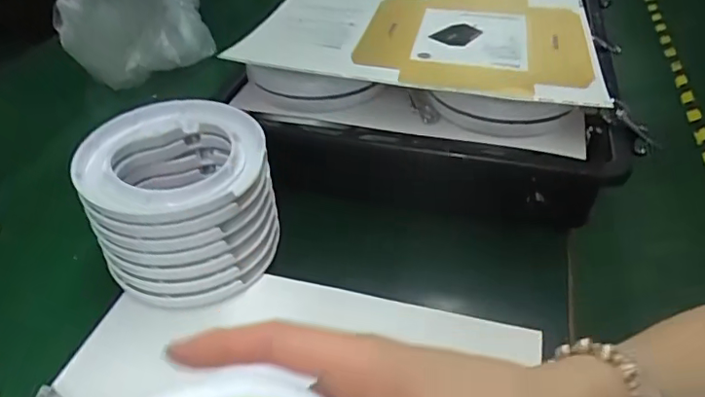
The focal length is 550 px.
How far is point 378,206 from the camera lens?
502mm

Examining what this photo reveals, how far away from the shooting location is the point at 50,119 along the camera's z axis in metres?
0.868

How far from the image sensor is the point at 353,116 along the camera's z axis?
0.463m

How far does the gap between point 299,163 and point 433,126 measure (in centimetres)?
12.1

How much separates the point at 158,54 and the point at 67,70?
183mm

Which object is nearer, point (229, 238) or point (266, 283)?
point (229, 238)

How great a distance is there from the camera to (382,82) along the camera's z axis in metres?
0.445

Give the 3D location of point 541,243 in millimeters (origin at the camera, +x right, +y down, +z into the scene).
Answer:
(166, 40, 479)

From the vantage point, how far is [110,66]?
0.676 metres

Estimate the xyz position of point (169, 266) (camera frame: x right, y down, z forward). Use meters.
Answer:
(-0.127, 0.047, 0.380)

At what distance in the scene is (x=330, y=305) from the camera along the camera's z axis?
419 millimetres

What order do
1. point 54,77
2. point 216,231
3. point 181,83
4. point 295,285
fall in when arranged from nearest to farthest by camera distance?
point 216,231 < point 295,285 < point 181,83 < point 54,77

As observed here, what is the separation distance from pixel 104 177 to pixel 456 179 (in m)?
0.267

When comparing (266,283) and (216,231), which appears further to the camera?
(266,283)

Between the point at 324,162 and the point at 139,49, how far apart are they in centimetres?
37.9

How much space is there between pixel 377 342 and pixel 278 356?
3.8cm

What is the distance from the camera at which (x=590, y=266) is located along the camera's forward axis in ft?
4.675

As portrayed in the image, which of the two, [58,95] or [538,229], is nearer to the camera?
[538,229]

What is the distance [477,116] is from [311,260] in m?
0.235

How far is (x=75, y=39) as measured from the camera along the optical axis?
0.642m

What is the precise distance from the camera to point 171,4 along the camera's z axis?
2.299ft

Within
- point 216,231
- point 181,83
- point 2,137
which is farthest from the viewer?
point 2,137

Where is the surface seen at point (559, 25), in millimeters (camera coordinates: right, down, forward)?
(222, -185, 585)
